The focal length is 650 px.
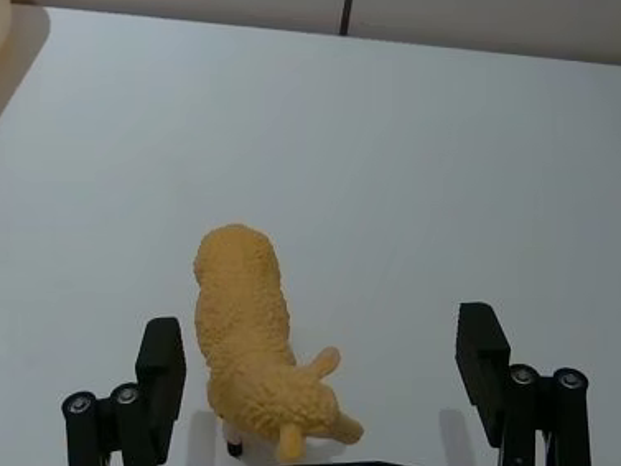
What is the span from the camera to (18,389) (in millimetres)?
214

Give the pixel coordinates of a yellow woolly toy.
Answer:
(252, 351)

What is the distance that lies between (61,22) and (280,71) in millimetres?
127

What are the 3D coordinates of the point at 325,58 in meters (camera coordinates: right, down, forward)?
(0.008, -0.096, 0.352)

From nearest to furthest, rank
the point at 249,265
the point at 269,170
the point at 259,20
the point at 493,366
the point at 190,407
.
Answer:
1. the point at 493,366
2. the point at 249,265
3. the point at 190,407
4. the point at 269,170
5. the point at 259,20

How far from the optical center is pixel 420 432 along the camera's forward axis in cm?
22.2

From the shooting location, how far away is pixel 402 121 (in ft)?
1.071

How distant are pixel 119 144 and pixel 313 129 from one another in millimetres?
92

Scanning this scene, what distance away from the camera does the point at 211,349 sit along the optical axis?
0.181m

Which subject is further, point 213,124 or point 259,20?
point 259,20

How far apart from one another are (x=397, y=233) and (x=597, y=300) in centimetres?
8.5

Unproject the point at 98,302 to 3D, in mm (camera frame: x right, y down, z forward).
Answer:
(-78, 25, 240)

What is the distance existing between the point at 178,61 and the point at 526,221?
19.4 centimetres

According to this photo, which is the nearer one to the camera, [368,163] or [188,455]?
[188,455]

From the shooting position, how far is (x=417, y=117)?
329 mm

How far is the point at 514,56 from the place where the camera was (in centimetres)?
36.9

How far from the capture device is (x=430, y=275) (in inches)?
10.45

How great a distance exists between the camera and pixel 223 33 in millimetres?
358
